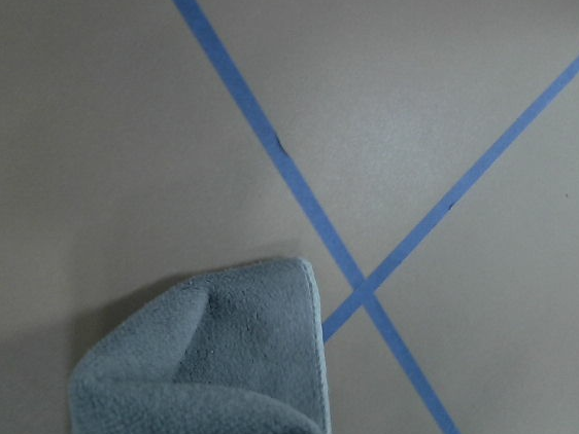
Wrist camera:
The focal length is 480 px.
Estimate the camera's range to the spot at (26, 259). (in cm) A rough figure will do.
~19 centimeters
Estimate the camera's range to the spot at (159, 34). (in cm) A rough figure will do.
~21 centimeters
Estimate the camera's range to the spot at (192, 290). (in cm) A rough figure will do.
~21 centimeters
Estimate the camera's range to the spot at (424, 213). (in cm) A rough figure will do.
~30 centimeters
